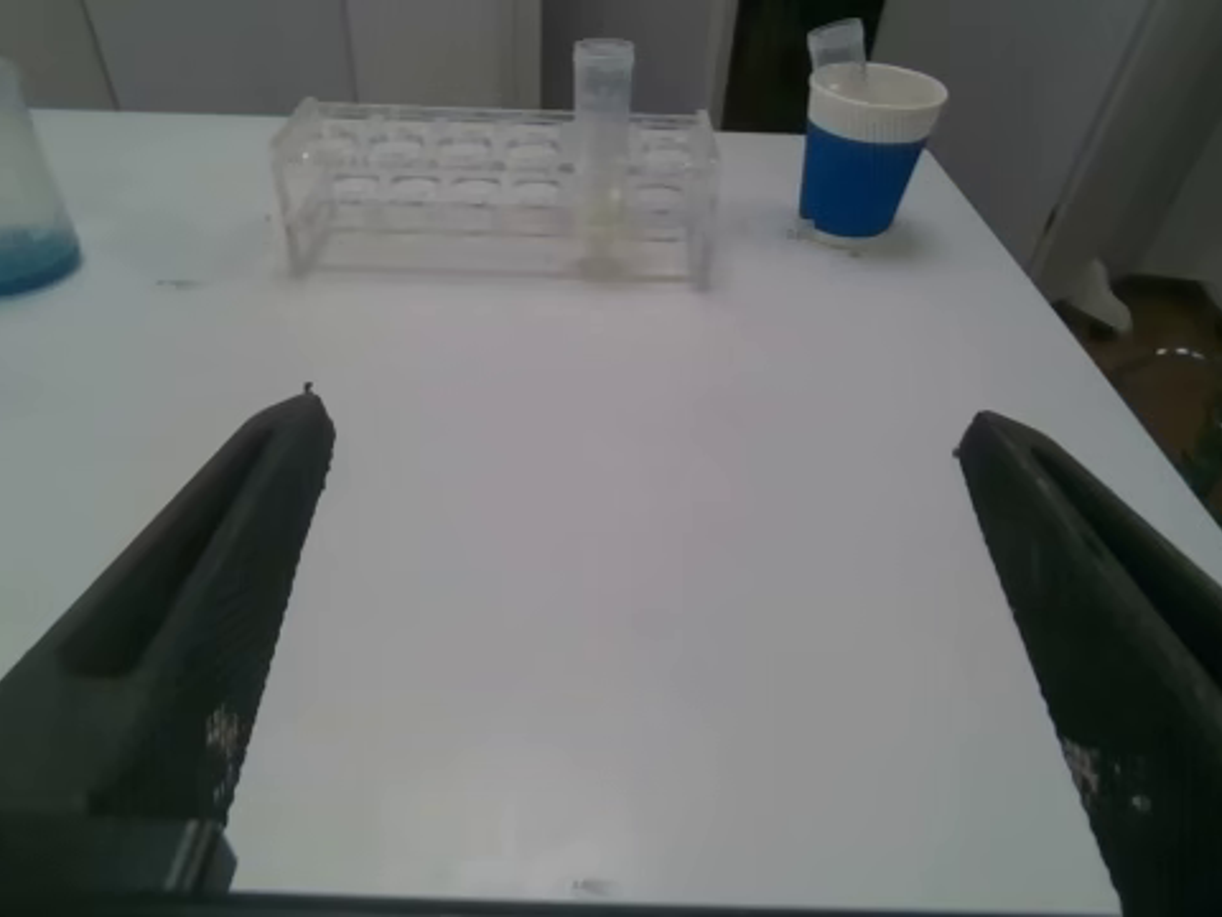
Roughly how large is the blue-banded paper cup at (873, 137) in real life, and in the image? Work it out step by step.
Real size ≈ 10.4 cm
Edge pixels: (864, 238), (880, 66)
Size in pixels = √((880 − 864)² + (238 − 66)²) = 173 px
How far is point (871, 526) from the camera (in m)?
0.340
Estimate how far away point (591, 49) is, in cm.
42.1
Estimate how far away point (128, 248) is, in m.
0.493
